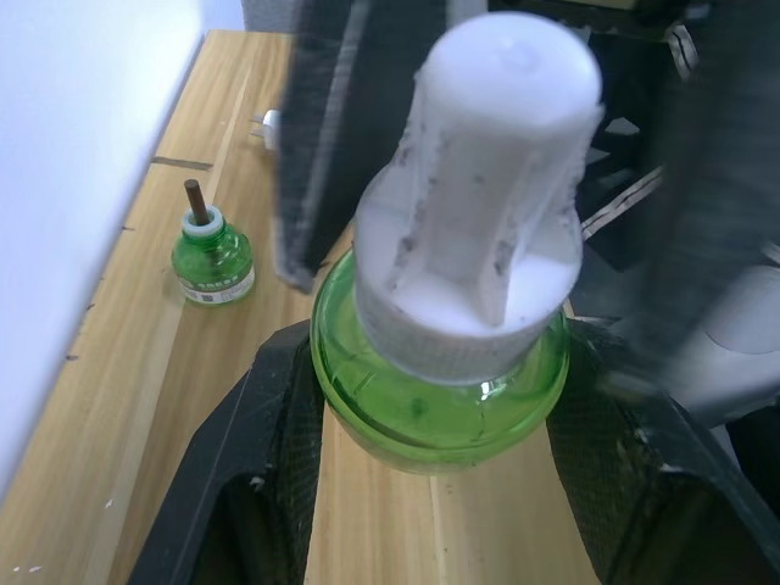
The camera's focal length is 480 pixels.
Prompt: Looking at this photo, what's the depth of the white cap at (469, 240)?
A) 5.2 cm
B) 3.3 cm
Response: A) 5.2 cm

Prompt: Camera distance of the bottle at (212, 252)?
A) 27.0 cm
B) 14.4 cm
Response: A) 27.0 cm

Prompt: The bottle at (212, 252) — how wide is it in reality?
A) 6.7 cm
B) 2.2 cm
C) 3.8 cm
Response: C) 3.8 cm

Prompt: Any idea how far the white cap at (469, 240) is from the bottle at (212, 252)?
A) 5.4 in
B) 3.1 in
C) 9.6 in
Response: C) 9.6 in

